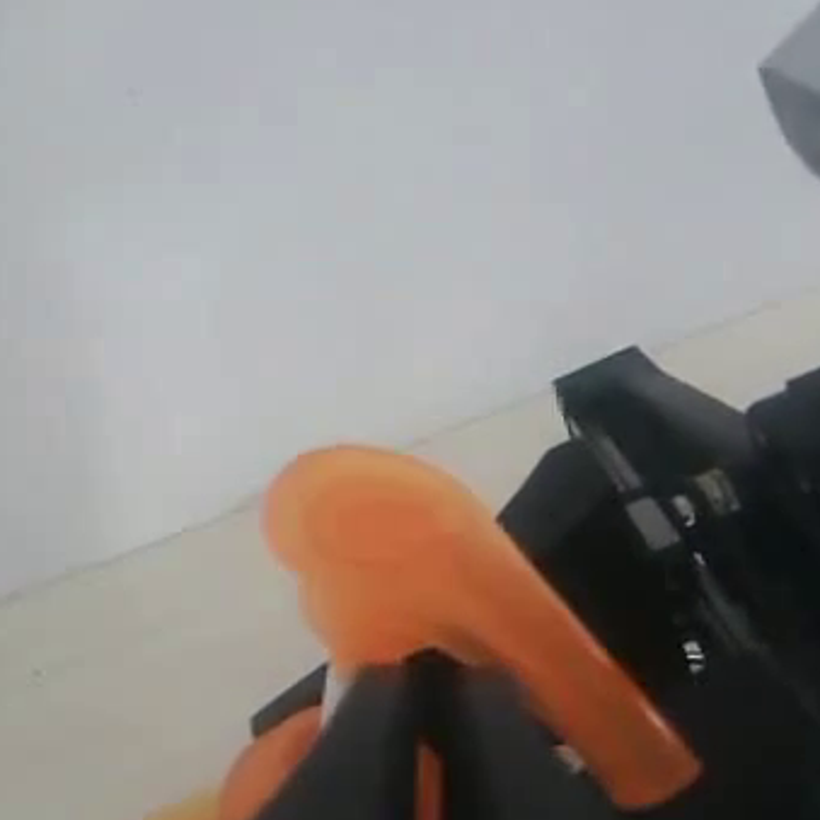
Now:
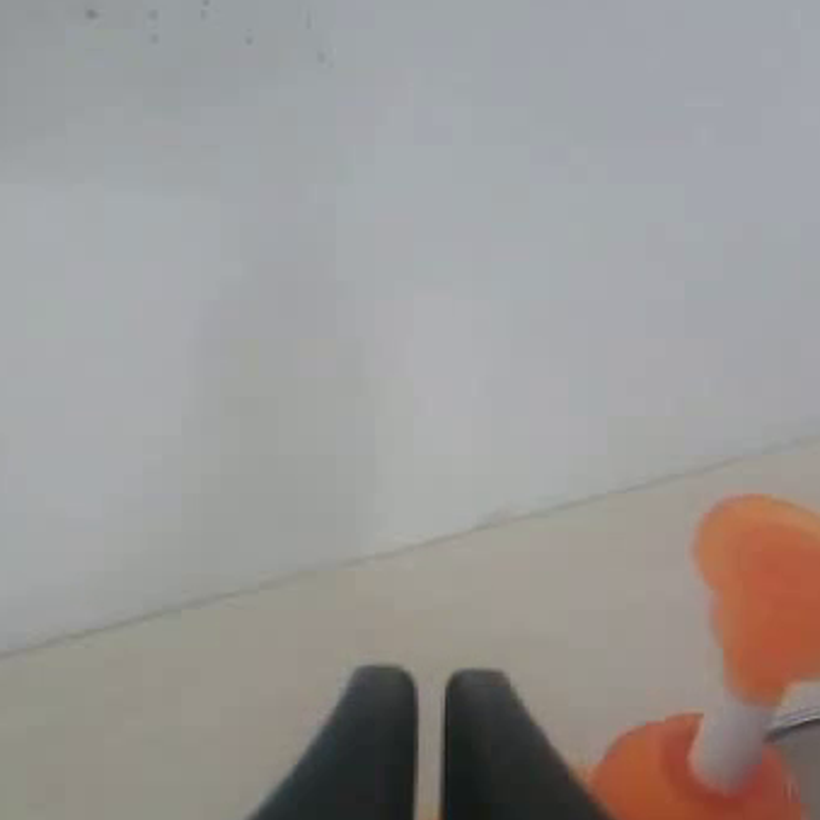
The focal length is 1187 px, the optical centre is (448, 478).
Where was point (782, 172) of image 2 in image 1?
[495, 112]
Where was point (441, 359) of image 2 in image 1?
[154, 336]
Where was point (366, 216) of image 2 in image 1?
[37, 184]
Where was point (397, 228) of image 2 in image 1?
[77, 196]
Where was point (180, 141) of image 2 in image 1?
out of view
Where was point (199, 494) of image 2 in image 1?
out of view
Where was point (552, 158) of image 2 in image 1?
[244, 109]
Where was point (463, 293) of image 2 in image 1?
[167, 263]
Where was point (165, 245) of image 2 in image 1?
out of view
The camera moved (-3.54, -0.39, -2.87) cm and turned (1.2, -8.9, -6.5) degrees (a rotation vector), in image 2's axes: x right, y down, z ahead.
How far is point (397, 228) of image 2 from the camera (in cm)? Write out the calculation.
In image 1: (77, 196)
Lens distortion: small
Corrected for the turn = (77, 196) rotated by (-1.2, 8.9, 6.5) degrees = (304, 203)
Parallax in x = 304 − 397 = -93 px
Pixels from centre = 304 − 448 = -144 px
Depth = (focal length × move right − pixels from centre × move ahead) / parallax = (1187 × (-3.54) − (-144) × (-2.87)) / (-93) = (-4201.98 − 413.28) / (-93) = -4615.26 / (-93) = 49.6 cm
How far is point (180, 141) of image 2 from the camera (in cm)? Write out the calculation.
In image 1: out of view, so can't triangulate
Depth ≈ 43.7 cm
